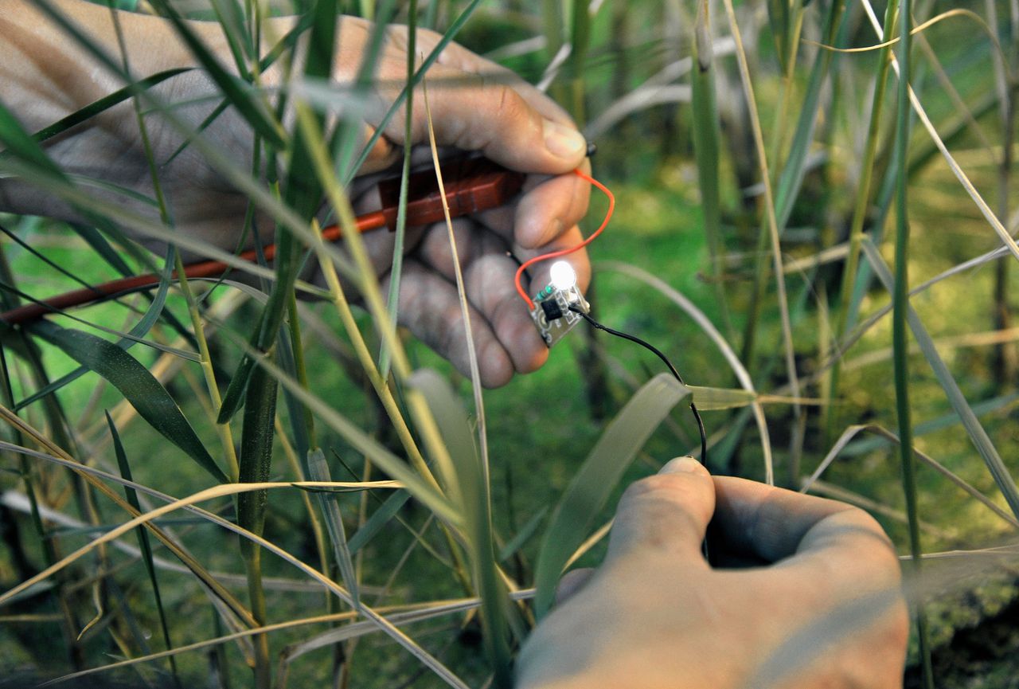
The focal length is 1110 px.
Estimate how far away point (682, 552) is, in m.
0.26
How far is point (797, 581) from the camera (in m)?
0.26
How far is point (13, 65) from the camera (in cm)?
38.6
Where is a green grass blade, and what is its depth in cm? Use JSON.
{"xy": [599, 479], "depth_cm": 26.0}
